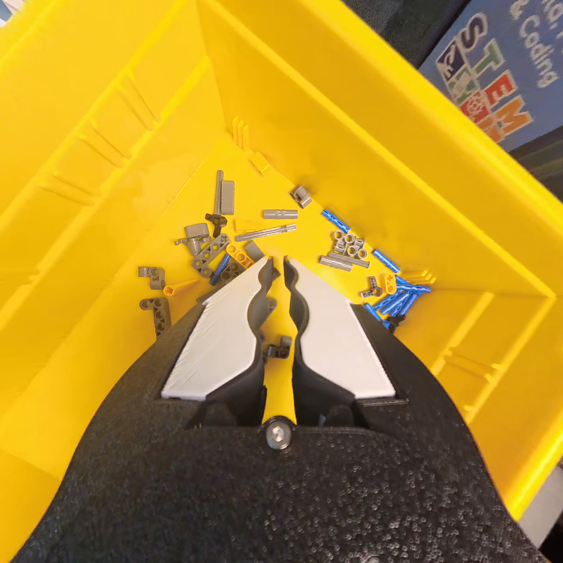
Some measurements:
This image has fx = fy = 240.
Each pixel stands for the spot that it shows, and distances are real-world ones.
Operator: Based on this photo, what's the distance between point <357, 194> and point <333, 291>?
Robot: About 6.3 cm
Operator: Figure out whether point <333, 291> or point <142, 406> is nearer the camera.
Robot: Point <142, 406>
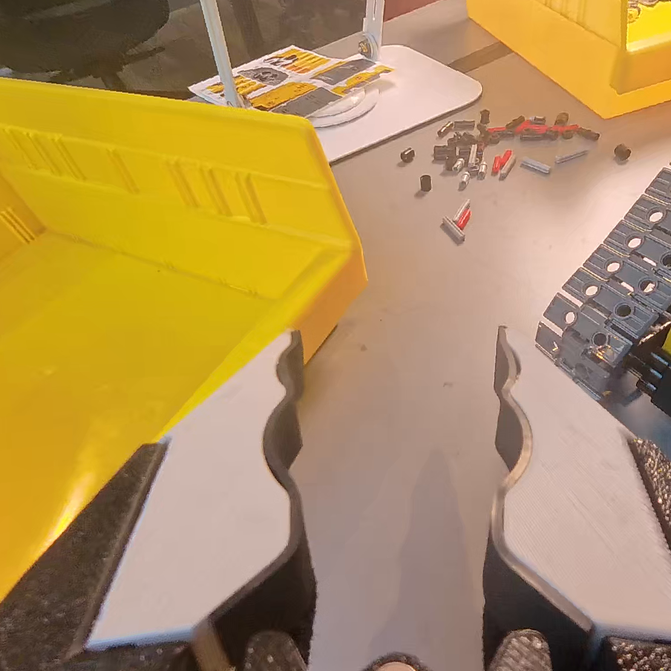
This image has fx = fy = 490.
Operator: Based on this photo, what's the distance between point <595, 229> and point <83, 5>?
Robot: About 215.8 cm
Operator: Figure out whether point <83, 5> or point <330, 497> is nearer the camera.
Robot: Point <330, 497>
